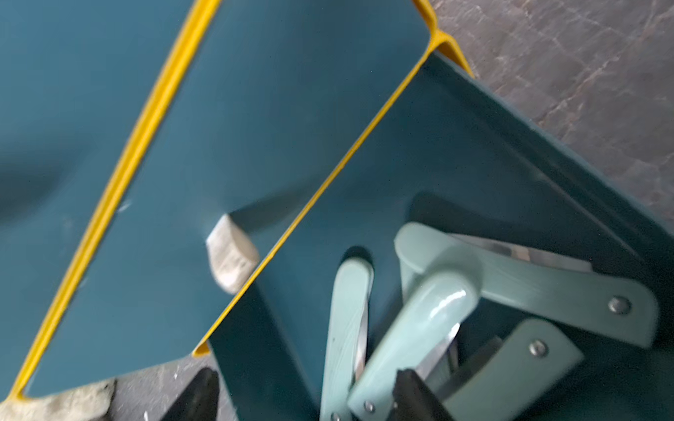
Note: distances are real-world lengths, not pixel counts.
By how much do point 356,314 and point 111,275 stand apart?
0.129 meters

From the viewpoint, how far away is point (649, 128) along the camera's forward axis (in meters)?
0.142

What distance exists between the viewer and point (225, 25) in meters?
0.067

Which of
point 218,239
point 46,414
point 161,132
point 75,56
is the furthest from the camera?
point 46,414

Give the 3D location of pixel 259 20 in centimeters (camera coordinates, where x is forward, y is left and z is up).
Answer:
(7.0, 1.7, 3.9)

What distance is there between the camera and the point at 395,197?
7.64 inches

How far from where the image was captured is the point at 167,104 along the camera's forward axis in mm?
72

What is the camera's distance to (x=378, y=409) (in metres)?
0.182

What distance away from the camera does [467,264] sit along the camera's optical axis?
0.153 metres

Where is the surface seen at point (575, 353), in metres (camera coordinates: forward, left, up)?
(0.134, -0.088, -0.049)

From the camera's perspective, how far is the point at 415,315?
0.156 m

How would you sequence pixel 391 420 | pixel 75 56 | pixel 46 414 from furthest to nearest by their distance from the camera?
pixel 46 414 > pixel 391 420 > pixel 75 56

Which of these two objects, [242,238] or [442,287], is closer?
[242,238]

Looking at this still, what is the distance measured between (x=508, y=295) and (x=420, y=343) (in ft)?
0.140

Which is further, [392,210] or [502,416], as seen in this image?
[392,210]

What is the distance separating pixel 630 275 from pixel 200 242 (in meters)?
0.162

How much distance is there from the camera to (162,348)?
15.0cm

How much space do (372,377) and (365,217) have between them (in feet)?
0.262

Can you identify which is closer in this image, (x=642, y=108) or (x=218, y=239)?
(x=218, y=239)

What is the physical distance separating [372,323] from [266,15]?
0.537 ft

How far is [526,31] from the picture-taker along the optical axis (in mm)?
169

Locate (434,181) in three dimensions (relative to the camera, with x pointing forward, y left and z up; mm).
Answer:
(182, -51, 15)

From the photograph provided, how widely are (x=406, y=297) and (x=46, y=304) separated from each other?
145mm
